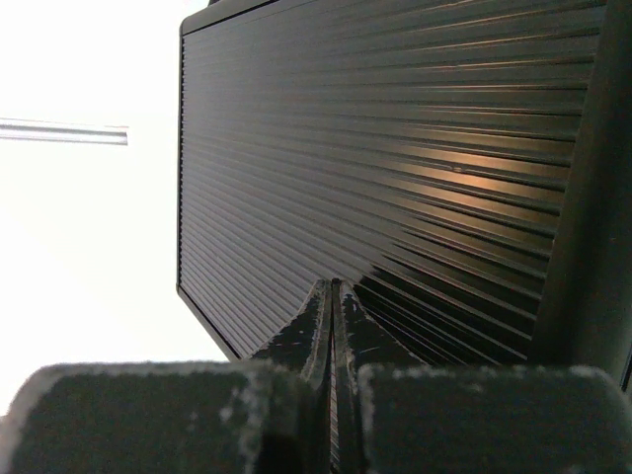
| sensor-to-point at [119, 163] distance (centimeters) | 87.4 |
| the point at [492, 237] depth (from camera) (centimeters) | 9.9 |
| the point at [124, 338] camera distance (centimeters) | 83.3 |
| the point at [585, 373] depth estimate (centimeters) | 3.3 |
| nearer item, the point at [490, 29] vs the point at [173, 58] | point at [490, 29] |
| the point at [534, 40] range from camera (centimeters) | 8.8 |
| direct distance the point at [173, 58]–the point at [492, 237] (centimeters) | 53.5 |
